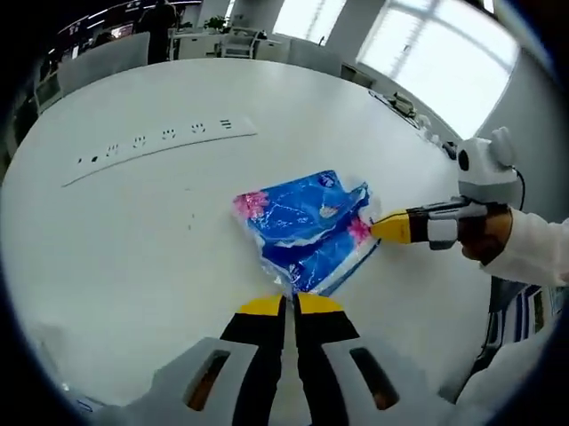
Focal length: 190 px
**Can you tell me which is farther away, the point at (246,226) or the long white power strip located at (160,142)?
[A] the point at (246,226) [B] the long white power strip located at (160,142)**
B

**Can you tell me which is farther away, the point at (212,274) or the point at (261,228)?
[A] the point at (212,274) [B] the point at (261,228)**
B

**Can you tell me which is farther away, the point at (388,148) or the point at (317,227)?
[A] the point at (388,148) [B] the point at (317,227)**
A

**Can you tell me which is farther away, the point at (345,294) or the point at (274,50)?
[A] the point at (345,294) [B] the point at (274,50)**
B

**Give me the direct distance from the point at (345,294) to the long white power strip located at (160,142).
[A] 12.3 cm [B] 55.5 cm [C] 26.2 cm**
C

